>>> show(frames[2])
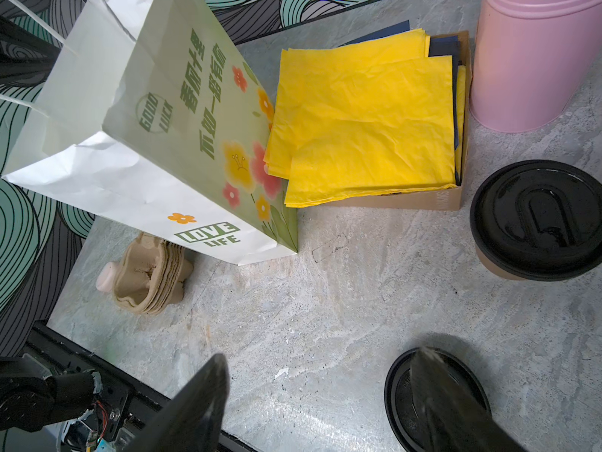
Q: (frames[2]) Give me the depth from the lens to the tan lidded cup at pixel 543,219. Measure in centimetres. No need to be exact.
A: 17 centimetres
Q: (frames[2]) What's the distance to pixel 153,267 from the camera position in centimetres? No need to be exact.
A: 46 centimetres
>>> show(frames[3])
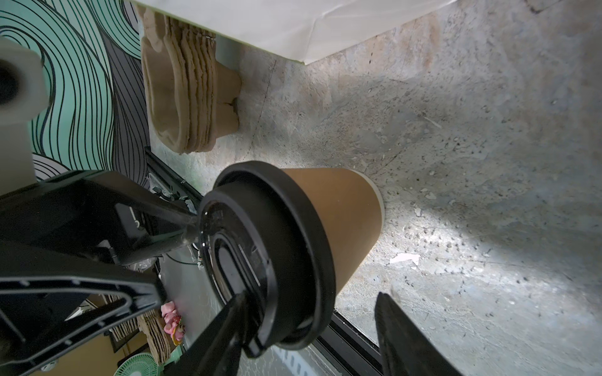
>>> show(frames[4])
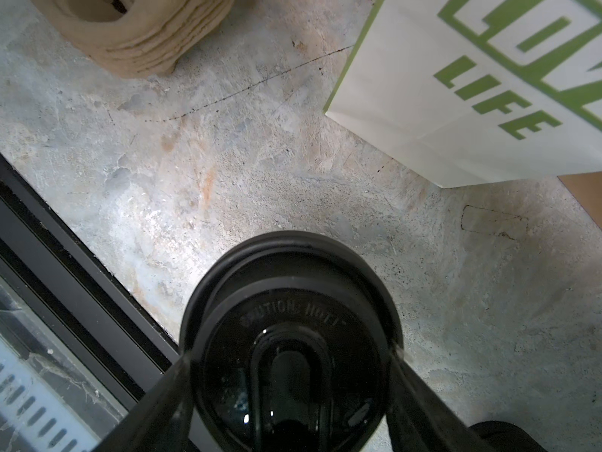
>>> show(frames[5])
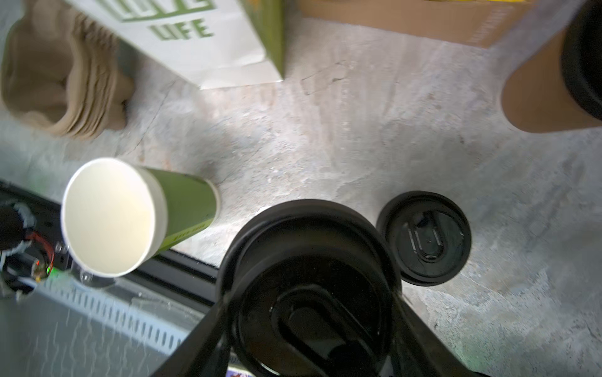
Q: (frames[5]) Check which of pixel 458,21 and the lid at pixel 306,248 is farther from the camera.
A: pixel 458,21
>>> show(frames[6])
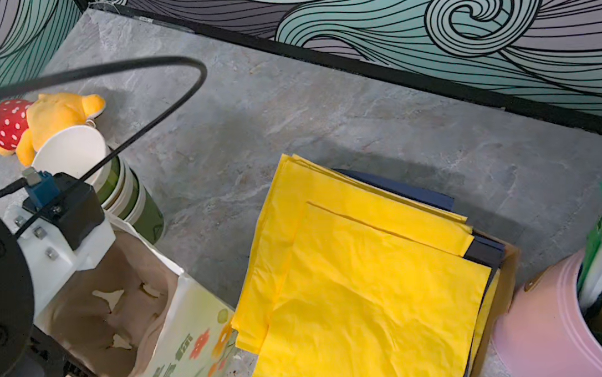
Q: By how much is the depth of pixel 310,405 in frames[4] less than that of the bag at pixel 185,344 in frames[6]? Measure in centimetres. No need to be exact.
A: 20 centimetres
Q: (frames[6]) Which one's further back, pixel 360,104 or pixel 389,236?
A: pixel 360,104
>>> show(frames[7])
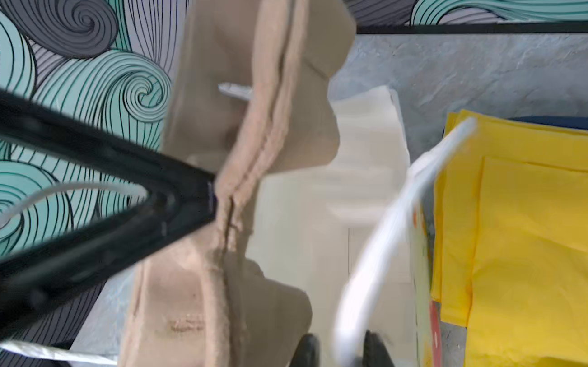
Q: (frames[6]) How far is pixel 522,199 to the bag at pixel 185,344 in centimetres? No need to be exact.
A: 43 centimetres
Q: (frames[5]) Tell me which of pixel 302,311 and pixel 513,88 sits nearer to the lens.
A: pixel 302,311
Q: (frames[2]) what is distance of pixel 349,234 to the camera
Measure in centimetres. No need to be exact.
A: 35 centimetres
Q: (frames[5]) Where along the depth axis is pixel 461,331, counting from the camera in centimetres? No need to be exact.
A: 23 centimetres
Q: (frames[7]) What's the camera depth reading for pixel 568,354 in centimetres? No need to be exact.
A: 23 centimetres
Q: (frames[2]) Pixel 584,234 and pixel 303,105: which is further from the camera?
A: pixel 303,105
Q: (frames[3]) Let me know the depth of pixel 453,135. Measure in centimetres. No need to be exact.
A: 12 centimetres
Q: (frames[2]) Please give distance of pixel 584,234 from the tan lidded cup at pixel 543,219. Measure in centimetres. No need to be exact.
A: 2 centimetres
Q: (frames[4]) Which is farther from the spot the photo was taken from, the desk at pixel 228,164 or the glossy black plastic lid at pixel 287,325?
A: the desk
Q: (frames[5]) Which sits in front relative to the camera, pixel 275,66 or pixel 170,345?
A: pixel 275,66
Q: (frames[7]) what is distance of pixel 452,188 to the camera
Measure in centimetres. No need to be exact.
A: 30 centimetres
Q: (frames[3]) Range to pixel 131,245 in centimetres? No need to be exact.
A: 16 centimetres
